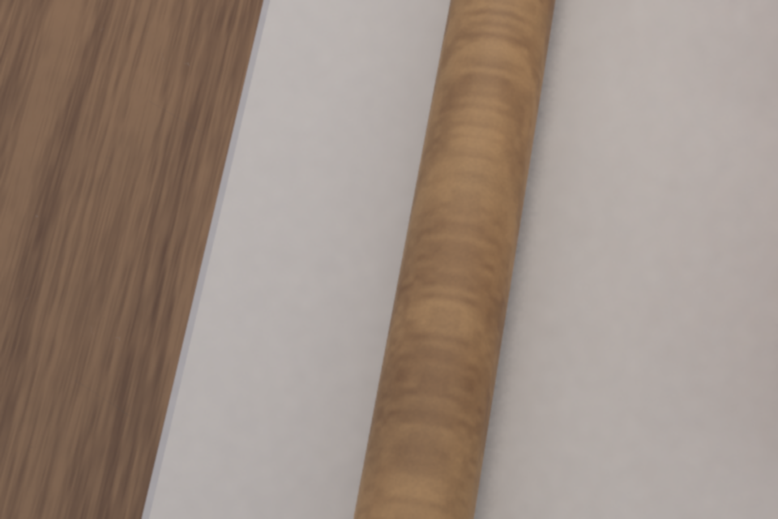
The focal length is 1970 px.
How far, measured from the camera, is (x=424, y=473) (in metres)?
0.406

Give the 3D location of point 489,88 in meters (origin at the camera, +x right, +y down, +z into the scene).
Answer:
(0.023, -0.039, 0.449)

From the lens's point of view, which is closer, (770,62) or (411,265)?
(411,265)

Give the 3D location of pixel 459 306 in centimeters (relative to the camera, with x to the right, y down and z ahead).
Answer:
(1.5, 1.0, 42.3)

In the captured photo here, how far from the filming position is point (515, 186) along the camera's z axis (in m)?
0.443

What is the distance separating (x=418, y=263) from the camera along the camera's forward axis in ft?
1.414

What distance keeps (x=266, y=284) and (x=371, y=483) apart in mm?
66

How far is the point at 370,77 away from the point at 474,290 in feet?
0.256

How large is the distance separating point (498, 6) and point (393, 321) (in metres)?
0.082

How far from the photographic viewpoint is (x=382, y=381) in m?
0.424

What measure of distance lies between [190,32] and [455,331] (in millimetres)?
1153

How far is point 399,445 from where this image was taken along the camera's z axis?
1.344 feet

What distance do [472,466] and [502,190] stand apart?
6.5 centimetres

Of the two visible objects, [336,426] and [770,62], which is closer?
[336,426]

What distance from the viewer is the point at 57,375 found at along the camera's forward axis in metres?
1.410

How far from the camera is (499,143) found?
0.443 meters

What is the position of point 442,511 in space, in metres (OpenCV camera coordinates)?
(0.011, 0.052, 0.404)

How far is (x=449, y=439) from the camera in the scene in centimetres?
41.0

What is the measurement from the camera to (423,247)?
0.433m

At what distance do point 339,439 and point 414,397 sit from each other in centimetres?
3.0
